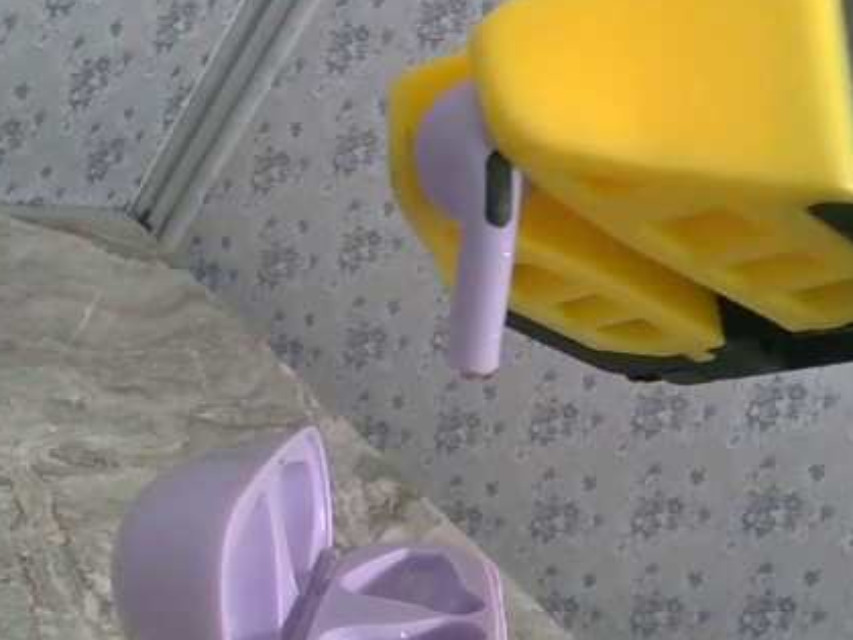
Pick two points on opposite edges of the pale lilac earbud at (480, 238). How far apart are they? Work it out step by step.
Actual size ≈ 2.8 cm
Edges: (452, 88), (500, 345)
Size in the image = √((500 − 452)² + (345 − 88)²) = 261 px
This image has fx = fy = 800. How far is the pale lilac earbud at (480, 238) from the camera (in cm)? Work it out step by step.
Distance = focal length × actual size / size in the image = 800 × 2.8 / 261 = 8.6 cm
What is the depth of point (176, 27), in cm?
65.2
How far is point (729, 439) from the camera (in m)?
0.632
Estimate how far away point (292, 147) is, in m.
0.737
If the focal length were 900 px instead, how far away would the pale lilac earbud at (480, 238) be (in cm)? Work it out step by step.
Distance = focal length × actual size / size in the image = 900 × 2.8 / 261 = 9.7 cm
